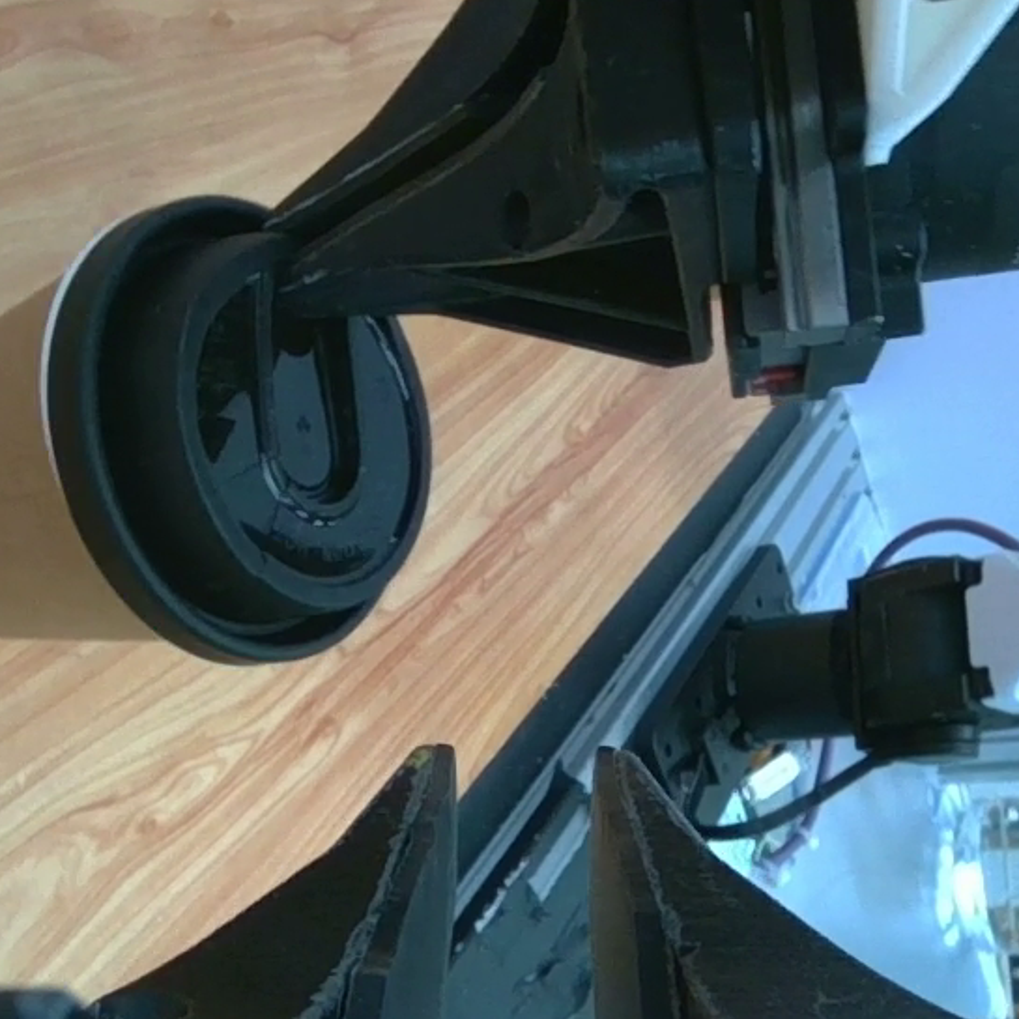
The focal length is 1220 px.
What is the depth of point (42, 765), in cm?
29.5
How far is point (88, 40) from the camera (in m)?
0.33
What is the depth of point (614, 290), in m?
0.20
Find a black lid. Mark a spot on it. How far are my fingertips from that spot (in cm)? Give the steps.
Where the fingertips would meet: pixel (523, 782), depth ~ 14.9 cm
Black lid: pixel (234, 416), depth ~ 21.6 cm
Forward = object depth - fingertip depth = 21.6 - 14.9 = 6.7 cm
Right of the fingertips ~ -5.2 cm
Down from the fingertips ~ -5.6 cm
Distance = sqrt(forward**2 + right**2 + down**2) = sqrt(6.7**2 + (-5.2)**2 + (-5.6)**2) = 10.2 cm
